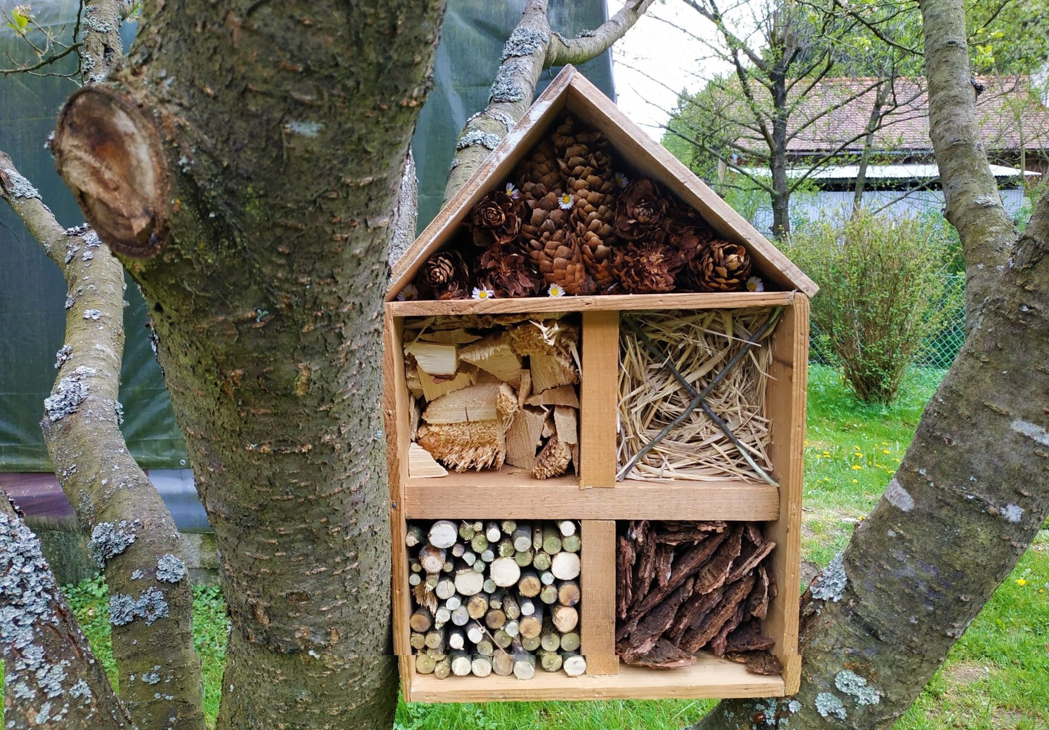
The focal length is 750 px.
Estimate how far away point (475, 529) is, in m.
0.564
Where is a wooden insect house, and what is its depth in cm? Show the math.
Location: (593, 428)
Edges: (573, 71), (604, 696)
Apparent span = √((604 − 573)² + (696 − 71)²) = 626 px
Real span ≈ 47.2 cm
Distance = focal length × real span ÷ apparent span = 750 × 47.2 ÷ 626 = 56.5 cm
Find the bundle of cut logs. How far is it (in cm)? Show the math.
Location: (495, 597)
Edges: (411, 589), (577, 605)
Apparent span = √((577 − 411)² + (605 − 589)²) = 167 px
Real span ≈ 12.6 cm
Distance = focal length × real span ÷ apparent span = 750 × 12.6 ÷ 167 = 56.6 cm
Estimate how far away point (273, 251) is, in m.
0.335
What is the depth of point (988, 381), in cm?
47.3
